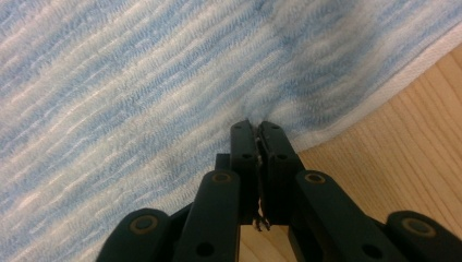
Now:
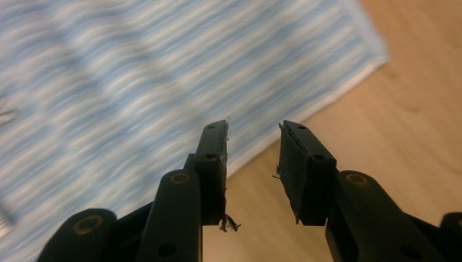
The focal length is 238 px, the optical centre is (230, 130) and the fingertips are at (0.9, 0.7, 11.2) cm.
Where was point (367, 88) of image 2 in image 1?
[426, 84]
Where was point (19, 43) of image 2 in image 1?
out of view
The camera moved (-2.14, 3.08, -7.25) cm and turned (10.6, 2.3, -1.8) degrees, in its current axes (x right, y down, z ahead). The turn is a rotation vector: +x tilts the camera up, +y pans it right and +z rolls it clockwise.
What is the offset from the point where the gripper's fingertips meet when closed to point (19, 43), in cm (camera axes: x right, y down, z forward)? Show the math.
Match in image 1: out of view, so can't triangulate
Estimated depth: about 16.9 cm
Right of the camera: about -15.2 cm
Down from the camera: about -6.3 cm
From the fingertips = (right, down, depth) - fingertips = (-15.2, -6.3, 16.9) - (0.9, 0.7, 11.2) = (-16.1, -7.0, 5.7) cm
Between the fingers? no
